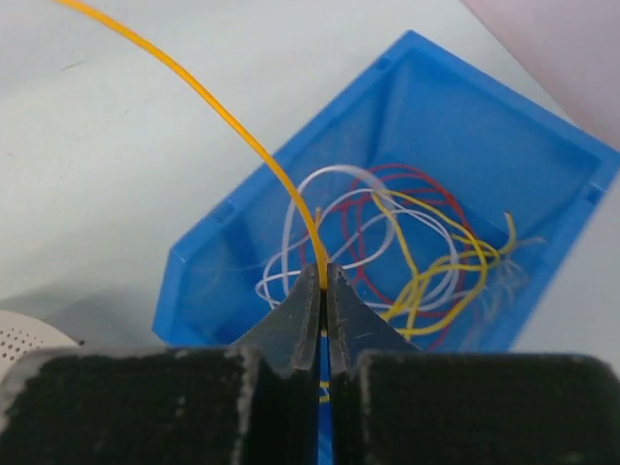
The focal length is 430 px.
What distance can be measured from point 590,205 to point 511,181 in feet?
0.235

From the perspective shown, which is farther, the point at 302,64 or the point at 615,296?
the point at 302,64

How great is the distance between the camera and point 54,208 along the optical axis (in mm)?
338

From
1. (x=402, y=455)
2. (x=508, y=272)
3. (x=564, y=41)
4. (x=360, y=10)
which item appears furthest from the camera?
(x=360, y=10)

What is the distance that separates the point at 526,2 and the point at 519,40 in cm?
3.5

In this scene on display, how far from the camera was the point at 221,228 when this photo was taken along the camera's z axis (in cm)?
21.4

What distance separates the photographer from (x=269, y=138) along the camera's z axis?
36.7 cm

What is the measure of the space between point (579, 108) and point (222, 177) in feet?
1.070

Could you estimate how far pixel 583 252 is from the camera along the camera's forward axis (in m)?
0.328

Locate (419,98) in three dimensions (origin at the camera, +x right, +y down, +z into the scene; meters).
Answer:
(0.075, -0.092, 0.290)

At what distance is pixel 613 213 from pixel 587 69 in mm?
127

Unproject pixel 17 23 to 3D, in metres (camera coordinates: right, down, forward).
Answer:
(-0.283, -0.202, 0.418)

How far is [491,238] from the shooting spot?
1.059ft

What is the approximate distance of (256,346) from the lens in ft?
0.263

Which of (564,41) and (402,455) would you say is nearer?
(402,455)

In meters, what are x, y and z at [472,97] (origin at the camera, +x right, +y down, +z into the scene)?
(0.102, -0.085, 0.262)

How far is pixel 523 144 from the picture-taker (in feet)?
0.856

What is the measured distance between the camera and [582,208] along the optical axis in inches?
8.63

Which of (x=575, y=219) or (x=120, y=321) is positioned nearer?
(x=575, y=219)

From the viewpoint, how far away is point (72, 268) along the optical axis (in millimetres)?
319

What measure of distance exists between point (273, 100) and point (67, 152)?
0.178m

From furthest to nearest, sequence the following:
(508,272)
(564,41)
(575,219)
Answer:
(564,41)
(508,272)
(575,219)
